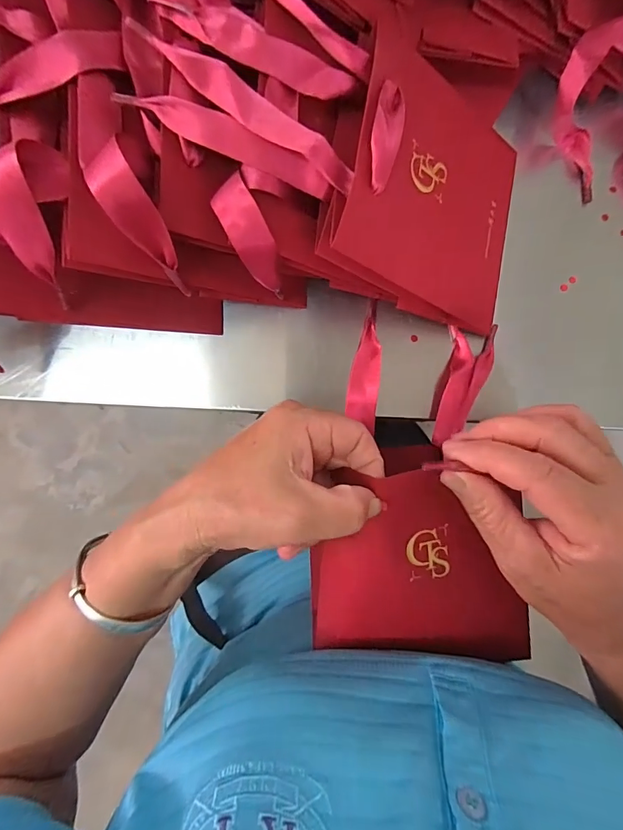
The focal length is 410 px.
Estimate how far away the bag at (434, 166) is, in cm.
25.0
